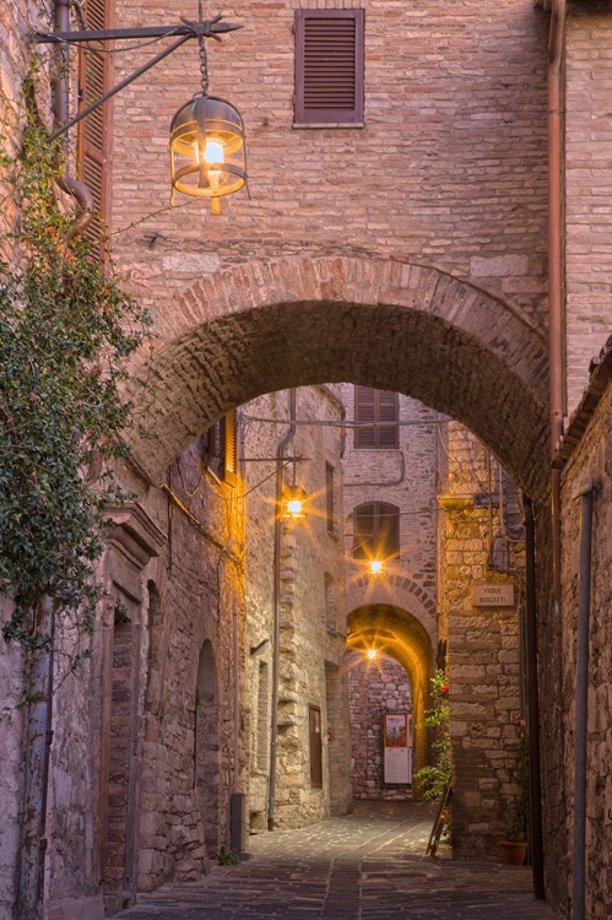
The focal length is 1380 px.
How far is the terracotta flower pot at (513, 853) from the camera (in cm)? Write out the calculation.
Opposite edges: (499, 852), (527, 852)
True size ≈ 27.8 cm
Apparent size = 527 - 499 = 28 px
Depth = focal length · true size / apparent size = 1380 · 27.8 / 28 = 1370.1 cm
